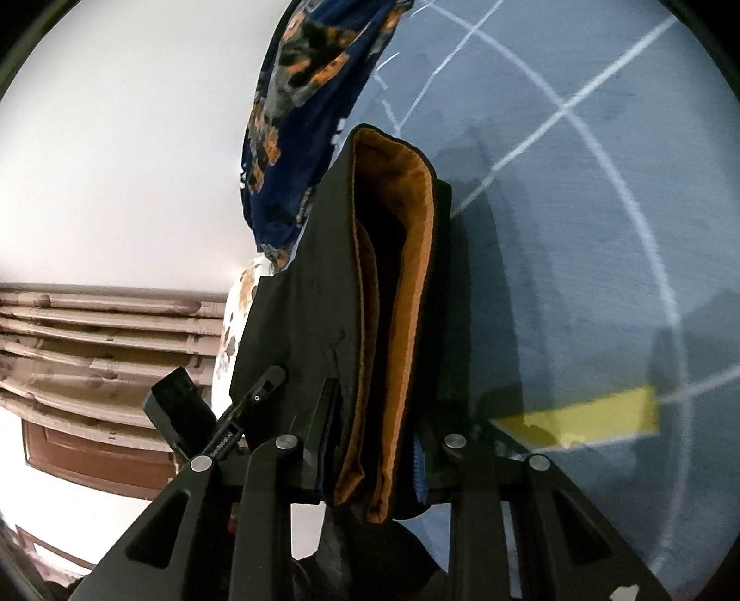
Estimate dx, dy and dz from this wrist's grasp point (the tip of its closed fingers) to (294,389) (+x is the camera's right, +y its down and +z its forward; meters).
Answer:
(-0.069, 0.033, 0.120)

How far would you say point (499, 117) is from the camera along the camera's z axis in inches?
4.55

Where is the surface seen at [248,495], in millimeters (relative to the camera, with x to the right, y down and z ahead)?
(-28, 43, 53)

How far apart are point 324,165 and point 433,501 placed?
0.46 m

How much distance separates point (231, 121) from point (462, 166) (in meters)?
0.58

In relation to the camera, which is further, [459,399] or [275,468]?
[459,399]

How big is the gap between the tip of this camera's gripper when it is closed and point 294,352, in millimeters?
140

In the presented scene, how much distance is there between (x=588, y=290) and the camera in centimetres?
8.2

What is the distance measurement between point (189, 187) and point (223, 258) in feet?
1.20

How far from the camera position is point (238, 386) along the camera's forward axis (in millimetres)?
275

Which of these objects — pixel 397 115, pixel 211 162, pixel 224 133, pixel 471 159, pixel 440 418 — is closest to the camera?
pixel 440 418

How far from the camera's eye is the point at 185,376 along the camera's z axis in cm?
29.2

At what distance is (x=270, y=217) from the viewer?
540 millimetres

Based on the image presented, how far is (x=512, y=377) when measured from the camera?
0.11 meters

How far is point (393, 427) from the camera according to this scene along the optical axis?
0.287 ft

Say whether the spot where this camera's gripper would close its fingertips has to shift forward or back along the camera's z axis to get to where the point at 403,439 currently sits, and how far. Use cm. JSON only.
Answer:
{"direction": "back", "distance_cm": 4.2}

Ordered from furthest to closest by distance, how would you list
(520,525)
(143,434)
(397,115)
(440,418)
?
(143,434) → (397,115) → (440,418) → (520,525)

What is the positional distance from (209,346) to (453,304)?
119.6 centimetres

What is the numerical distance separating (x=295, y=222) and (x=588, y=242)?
54.2cm

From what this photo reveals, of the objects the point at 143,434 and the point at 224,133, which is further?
the point at 143,434

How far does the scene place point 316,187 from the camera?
454 mm

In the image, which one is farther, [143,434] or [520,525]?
[143,434]

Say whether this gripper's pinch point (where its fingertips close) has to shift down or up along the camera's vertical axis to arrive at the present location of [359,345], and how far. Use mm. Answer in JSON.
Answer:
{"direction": "up", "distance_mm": 26}

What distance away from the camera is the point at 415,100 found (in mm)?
190

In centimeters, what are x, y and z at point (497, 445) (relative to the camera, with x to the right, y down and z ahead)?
(6.1, 6.2, 11.4)

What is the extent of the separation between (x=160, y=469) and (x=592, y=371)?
4.771 ft

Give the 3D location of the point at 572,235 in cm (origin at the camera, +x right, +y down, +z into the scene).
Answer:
(8.0, -3.1, 8.7)
